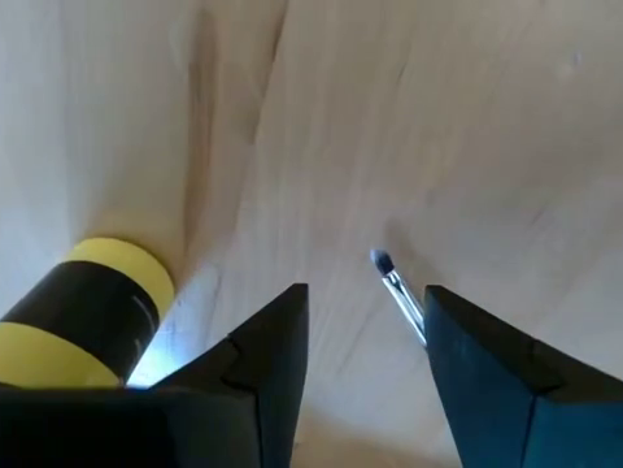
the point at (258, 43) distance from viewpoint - 0.091 m
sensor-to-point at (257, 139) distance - 0.104 m
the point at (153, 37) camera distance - 0.094 m
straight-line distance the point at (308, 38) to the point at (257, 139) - 0.027 m
